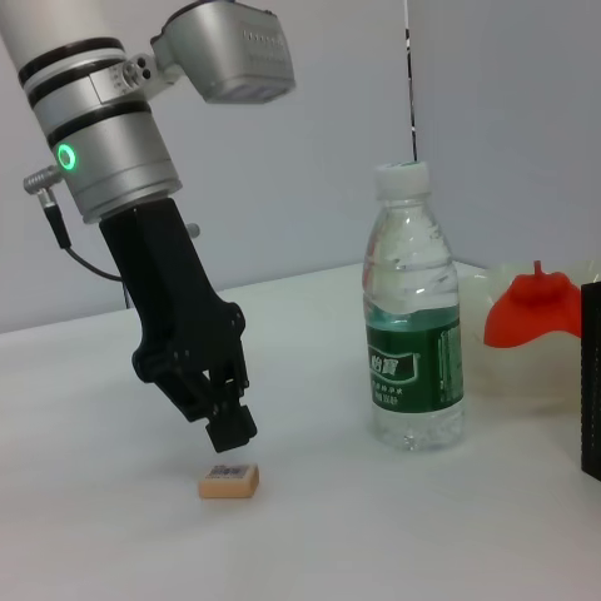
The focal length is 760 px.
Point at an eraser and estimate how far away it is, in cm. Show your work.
Location: (231, 481)
Opposite edges: (199, 481), (258, 481)
Size in pixels = 258 − 199 = 59 px
Real size ≈ 3.4 cm
Depth = focal length × real size / size in pixels = 760 × 3.4 / 59 = 43.8 cm
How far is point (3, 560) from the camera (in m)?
0.407
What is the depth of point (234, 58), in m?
0.360
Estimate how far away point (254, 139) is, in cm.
93.1
